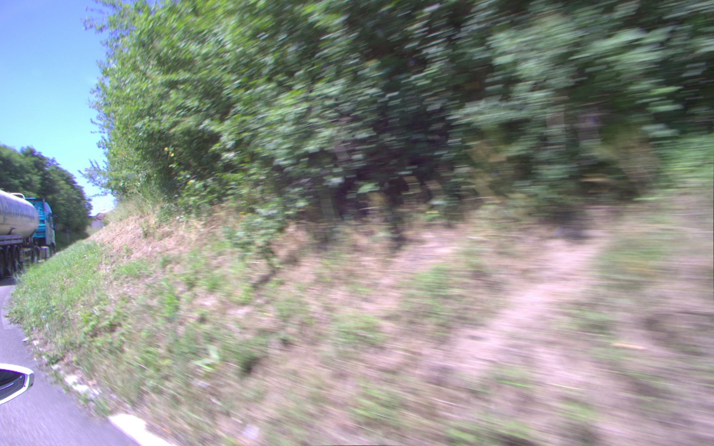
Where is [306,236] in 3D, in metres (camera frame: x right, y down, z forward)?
(-0.59, 0.08, 4.21)

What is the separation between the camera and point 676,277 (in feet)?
6.33

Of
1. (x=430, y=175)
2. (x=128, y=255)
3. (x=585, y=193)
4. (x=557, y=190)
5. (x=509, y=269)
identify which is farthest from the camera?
(x=128, y=255)

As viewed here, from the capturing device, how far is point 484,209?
10.4ft

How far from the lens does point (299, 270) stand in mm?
3720

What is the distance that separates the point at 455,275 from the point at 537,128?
121 centimetres

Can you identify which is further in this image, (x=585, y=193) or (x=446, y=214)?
(x=446, y=214)

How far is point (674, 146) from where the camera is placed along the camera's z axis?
2.53 metres

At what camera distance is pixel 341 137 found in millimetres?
3459

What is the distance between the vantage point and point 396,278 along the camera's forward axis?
2.98m

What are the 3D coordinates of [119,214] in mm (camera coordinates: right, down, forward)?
(-7986, -485, 12266)

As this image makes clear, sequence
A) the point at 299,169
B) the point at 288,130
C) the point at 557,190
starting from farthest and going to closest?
the point at 299,169, the point at 288,130, the point at 557,190

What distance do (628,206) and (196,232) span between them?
5.56 meters

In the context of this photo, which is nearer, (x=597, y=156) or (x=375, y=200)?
(x=597, y=156)

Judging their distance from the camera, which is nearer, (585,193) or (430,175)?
(585,193)

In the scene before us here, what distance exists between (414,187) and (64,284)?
25.0ft

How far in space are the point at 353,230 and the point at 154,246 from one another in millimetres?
5119

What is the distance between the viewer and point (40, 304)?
6.42m

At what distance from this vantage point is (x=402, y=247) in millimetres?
3357

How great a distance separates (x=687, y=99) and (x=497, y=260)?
2215 millimetres

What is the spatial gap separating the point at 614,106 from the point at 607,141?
1.80 ft

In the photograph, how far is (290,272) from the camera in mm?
3672

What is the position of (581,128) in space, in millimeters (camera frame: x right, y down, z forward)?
(1723, -751, 2812)
